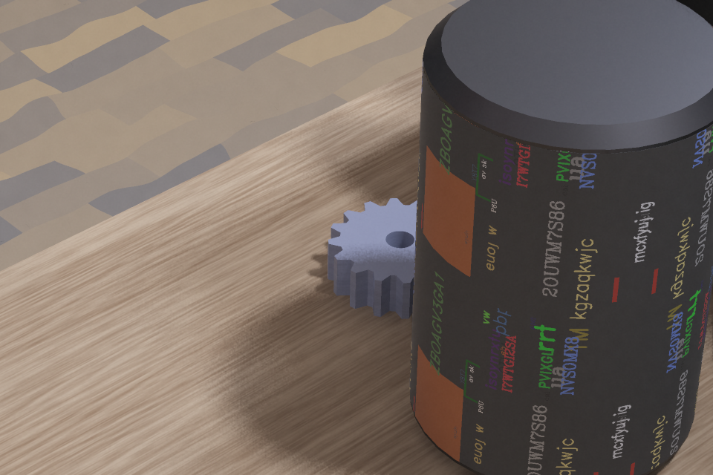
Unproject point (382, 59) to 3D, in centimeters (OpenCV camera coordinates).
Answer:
(2.6, -17.5, 222.3)

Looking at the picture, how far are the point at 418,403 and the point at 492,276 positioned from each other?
6.1 centimetres

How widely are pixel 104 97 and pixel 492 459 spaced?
163.6 centimetres

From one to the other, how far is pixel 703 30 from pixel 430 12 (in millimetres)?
1776

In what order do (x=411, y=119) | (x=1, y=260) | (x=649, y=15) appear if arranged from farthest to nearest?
1. (x=1, y=260)
2. (x=411, y=119)
3. (x=649, y=15)

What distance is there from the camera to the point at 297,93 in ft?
7.12

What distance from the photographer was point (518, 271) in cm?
52.1

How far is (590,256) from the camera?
0.52 m

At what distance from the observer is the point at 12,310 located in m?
0.62

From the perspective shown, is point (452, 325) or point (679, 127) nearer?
point (679, 127)

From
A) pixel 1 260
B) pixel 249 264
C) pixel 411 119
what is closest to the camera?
pixel 249 264

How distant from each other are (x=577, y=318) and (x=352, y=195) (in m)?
0.15

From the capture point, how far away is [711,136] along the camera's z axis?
51.1 cm

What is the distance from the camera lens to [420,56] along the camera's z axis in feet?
7.32

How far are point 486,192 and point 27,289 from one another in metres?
0.17

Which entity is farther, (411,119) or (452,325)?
(411,119)

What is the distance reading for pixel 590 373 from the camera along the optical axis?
0.54 m

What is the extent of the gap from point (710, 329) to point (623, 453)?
0.251 feet

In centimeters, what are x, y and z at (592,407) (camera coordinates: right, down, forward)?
(5.7, 4.1, 54.2)

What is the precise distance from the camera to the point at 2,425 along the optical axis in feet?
1.91

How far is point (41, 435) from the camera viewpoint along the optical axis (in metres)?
0.58

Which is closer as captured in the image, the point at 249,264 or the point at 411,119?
the point at 249,264

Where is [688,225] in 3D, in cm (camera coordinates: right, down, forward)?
(7.7, -0.3, 52.1)
